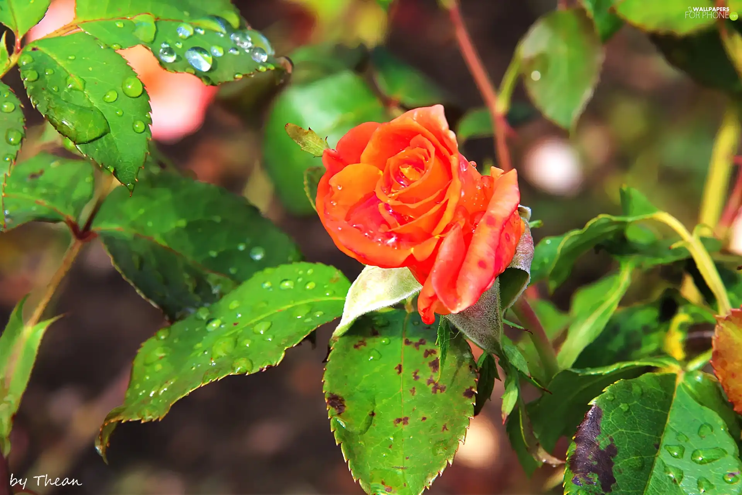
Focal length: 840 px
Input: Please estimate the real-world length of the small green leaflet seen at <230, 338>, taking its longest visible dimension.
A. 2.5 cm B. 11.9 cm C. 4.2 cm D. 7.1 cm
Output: D
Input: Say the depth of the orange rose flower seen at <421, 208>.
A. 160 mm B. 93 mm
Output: A
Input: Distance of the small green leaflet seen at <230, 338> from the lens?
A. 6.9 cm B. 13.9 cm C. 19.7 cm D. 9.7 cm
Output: C
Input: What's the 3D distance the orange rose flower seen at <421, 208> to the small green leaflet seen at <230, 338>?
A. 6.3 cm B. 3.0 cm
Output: A
